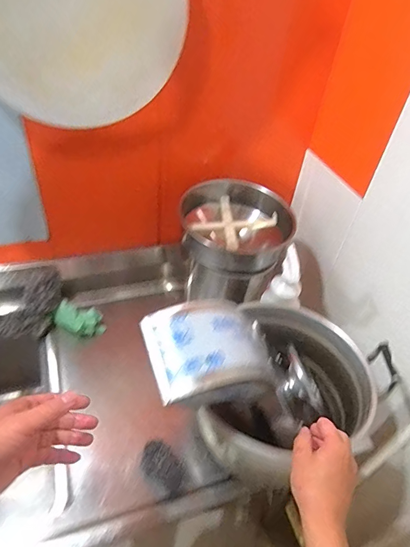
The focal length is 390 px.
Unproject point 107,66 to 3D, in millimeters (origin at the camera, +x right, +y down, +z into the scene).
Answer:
(-180, -383, 726)

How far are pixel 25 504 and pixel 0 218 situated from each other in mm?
545

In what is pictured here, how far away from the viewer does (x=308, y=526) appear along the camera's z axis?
419 mm

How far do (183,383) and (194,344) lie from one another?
53 millimetres

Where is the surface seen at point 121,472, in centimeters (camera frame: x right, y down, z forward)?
(-15.1, 36.0, 70.8)

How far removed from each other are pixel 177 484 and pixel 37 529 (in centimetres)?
23.7

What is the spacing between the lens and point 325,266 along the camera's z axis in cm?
100.1

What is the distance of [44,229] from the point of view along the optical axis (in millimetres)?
873

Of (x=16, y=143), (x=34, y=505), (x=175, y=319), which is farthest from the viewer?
(x=16, y=143)

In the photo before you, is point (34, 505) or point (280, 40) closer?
point (34, 505)

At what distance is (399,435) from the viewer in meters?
0.787

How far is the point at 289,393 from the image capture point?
2.287ft

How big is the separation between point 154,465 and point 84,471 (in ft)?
0.432

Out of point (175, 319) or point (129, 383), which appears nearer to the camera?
point (175, 319)

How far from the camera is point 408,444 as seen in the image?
803 mm

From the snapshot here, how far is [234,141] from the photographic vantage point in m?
0.953

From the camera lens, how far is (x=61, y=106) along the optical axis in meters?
0.733

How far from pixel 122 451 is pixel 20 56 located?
721 mm

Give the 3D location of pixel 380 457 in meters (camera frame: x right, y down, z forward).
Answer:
(0.388, 0.407, 0.866)

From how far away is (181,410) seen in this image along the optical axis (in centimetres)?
80.8

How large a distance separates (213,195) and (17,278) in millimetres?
490

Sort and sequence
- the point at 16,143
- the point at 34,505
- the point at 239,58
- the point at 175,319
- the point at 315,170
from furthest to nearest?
the point at 315,170
the point at 239,58
the point at 16,143
the point at 34,505
the point at 175,319
